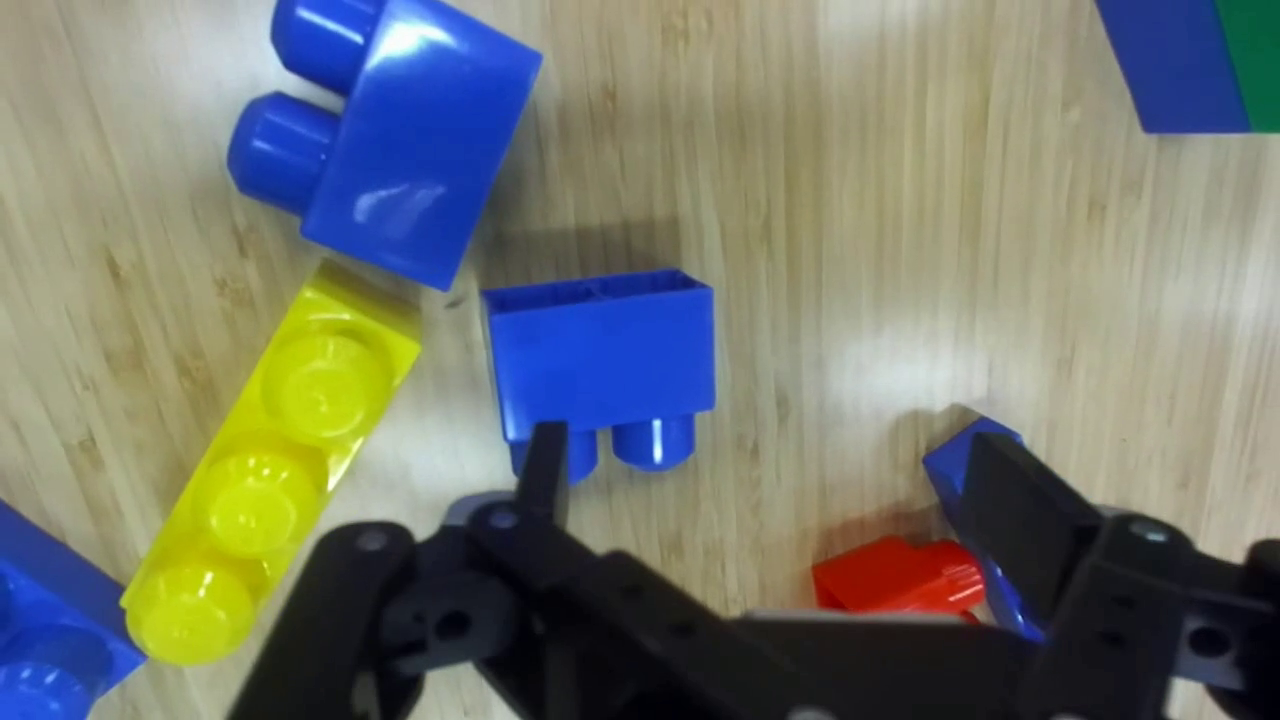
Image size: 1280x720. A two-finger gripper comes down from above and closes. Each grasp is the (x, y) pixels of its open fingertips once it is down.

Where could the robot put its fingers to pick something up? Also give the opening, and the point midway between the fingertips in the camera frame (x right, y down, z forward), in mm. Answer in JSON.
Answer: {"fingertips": [[172, 411], [374, 496]], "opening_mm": 53, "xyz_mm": [-94, 24, 192]}

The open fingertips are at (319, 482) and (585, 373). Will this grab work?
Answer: No

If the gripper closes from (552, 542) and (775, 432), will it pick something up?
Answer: No

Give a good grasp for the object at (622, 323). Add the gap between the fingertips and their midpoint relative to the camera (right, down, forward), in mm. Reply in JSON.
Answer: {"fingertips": [[469, 415], [718, 305]], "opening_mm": 84, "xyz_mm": [-13, -1, 226]}

